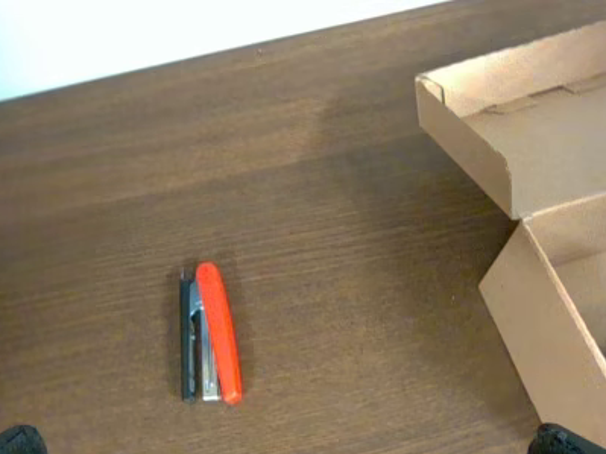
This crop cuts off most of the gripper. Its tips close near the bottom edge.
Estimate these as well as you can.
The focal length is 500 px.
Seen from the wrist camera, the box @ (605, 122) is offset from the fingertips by 8.4 inches right.
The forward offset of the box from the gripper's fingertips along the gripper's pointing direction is 10.7 inches.
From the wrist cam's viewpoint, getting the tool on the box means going up.
